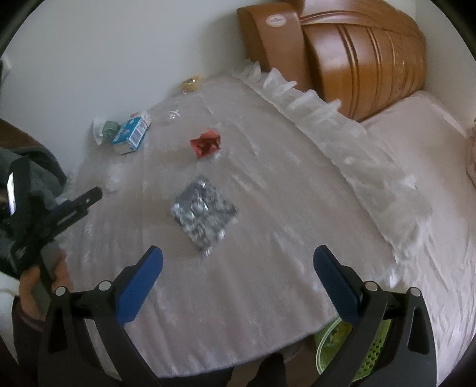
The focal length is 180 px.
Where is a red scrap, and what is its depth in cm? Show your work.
Position in the image: (205, 144)
Opposite edges: (194, 151), (220, 136)
Size in the image = sqrt((220 - 194)^2 + (151 - 136)^2) = 30 px
Real size: about 4.6 cm
Depth = focal length * real size / size in the image = 180 * 4.6 / 30 = 27.6 cm
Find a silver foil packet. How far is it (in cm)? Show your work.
Position in the image: (204, 214)
Opposite edges: (182, 192), (224, 235)
Size in the image = sqrt((224 - 182)^2 + (235 - 192)^2) = 60 px
Real size: about 7.6 cm
Depth = focal length * real size / size in the image = 180 * 7.6 / 60 = 22.8 cm
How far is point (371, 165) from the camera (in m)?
0.197
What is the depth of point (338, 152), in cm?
22.8
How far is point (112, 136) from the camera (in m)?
0.397
